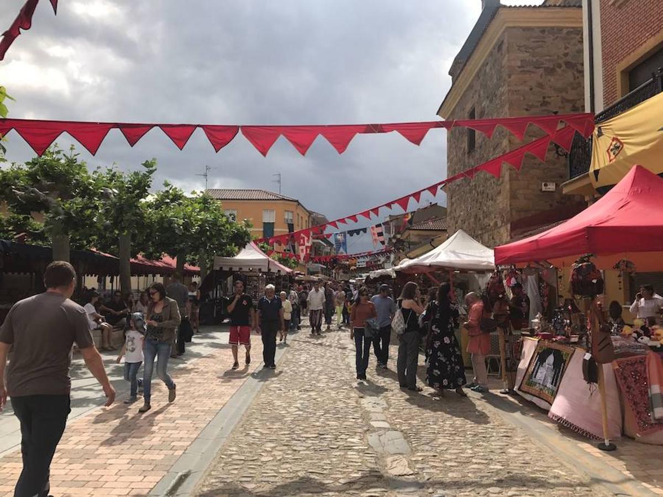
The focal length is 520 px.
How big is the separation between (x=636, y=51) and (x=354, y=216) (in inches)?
332

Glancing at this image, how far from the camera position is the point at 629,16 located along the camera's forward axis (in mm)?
10664

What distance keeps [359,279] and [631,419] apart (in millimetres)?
41423

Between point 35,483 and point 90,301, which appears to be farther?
point 90,301

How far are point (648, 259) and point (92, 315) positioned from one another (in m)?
9.90

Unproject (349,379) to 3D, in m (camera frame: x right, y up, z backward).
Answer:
(0.32, -2.35, -9.35)

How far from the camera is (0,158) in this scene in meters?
8.22

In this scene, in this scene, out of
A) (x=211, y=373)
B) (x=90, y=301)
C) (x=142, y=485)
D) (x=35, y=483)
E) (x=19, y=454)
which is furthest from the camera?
(x=90, y=301)

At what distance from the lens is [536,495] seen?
398cm

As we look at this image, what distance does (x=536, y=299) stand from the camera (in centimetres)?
1321

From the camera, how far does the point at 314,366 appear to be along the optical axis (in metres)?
11.0

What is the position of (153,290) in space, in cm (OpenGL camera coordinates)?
(-234, -55, -687)

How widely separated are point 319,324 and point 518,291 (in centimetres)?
1044

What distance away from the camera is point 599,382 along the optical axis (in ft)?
17.5

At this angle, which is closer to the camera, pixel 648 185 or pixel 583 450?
pixel 583 450

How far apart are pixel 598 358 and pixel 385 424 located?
7.99 feet

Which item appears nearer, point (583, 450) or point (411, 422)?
point (583, 450)

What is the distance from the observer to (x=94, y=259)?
15.5 metres

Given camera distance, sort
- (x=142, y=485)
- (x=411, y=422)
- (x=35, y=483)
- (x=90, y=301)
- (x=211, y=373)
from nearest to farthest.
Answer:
(x=35, y=483) < (x=142, y=485) < (x=411, y=422) < (x=211, y=373) < (x=90, y=301)

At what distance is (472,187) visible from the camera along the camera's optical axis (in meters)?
19.5

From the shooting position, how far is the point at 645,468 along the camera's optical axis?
4602 mm

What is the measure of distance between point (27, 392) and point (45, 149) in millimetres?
4577

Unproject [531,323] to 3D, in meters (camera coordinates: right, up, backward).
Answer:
(3.82, -1.44, -9.99)
